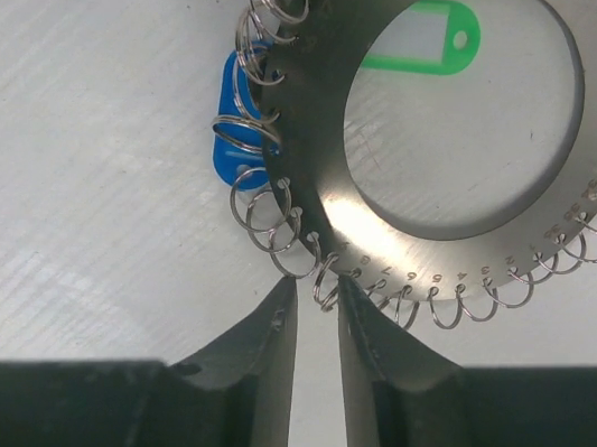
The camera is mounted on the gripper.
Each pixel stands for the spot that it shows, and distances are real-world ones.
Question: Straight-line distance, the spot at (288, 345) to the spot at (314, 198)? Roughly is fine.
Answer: 7 cm

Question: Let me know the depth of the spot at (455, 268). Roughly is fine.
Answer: 18 cm

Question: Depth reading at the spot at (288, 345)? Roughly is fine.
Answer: 10 cm

